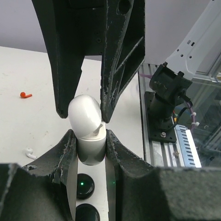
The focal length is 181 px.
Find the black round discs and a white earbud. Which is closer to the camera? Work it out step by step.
Black round discs: pixel (85, 185), depth ~ 33.4 cm
White earbud: pixel (30, 153), depth ~ 39.1 cm
Compare the depths: 33.4 < 39.1
Closer: black round discs
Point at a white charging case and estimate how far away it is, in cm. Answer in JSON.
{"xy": [91, 154], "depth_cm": 12.1}
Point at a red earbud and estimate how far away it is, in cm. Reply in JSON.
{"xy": [25, 96], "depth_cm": 51.9}
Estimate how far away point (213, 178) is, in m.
0.03
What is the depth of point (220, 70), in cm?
73.5
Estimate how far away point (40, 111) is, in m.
0.49
